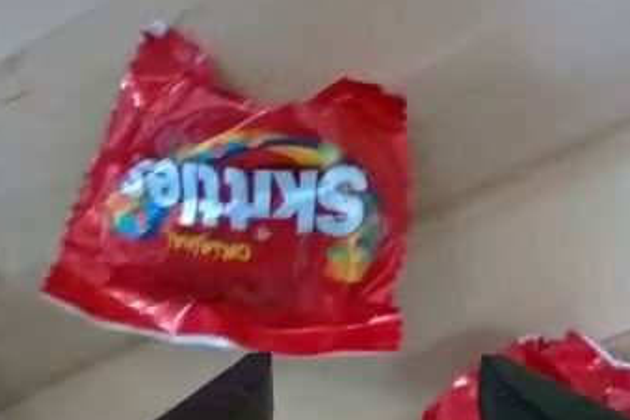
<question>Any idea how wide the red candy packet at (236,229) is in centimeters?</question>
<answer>5.3 cm</answer>
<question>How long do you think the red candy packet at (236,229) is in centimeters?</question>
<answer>7.4 cm</answer>
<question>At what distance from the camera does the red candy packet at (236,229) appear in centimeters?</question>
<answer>12.8 cm</answer>
